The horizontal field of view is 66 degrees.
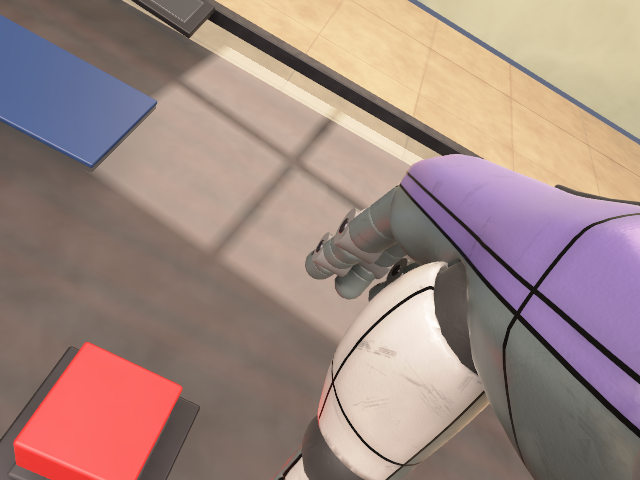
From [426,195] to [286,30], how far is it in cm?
248.8

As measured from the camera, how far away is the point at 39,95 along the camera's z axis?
452 mm

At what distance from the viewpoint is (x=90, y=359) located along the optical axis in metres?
0.248

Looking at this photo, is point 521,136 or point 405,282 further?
point 521,136

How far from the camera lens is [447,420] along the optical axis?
90mm

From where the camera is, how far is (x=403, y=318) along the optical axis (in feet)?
0.294

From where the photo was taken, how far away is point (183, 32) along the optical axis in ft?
1.985

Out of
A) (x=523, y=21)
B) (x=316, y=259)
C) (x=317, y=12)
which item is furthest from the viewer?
(x=523, y=21)

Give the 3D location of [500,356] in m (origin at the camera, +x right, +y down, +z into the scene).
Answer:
(0.026, 0.017, 0.070)

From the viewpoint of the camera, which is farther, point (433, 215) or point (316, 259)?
point (316, 259)

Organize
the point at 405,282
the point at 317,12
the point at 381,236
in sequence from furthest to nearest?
1. the point at 317,12
2. the point at 381,236
3. the point at 405,282

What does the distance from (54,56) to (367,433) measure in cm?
52.8

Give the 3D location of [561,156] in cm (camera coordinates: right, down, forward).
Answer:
(141.9, -49.1, 286.7)

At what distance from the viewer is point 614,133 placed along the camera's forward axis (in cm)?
347.5

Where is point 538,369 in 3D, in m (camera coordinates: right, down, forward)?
(0.028, 0.017, 0.063)

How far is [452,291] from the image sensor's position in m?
0.088

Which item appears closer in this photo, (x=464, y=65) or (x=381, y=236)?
(x=381, y=236)

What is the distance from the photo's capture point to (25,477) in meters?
0.251

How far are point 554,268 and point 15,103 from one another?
49.3 centimetres

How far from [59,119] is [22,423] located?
28.5cm

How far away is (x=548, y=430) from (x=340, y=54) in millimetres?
2590

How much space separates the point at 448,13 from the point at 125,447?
3.700 metres

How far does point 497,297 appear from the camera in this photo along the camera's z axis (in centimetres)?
7.4
